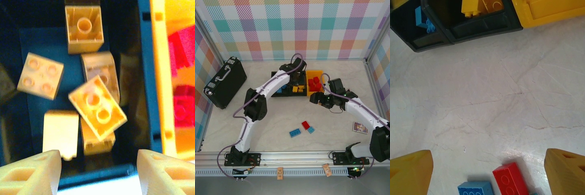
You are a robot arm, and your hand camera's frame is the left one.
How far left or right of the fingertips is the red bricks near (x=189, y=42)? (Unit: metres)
Best guess: 0.101 m to the right.
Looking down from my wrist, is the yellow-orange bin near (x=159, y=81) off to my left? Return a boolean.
False
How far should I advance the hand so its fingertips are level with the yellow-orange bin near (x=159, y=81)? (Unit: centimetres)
The yellow-orange bin near (x=159, y=81): 4.3 cm.
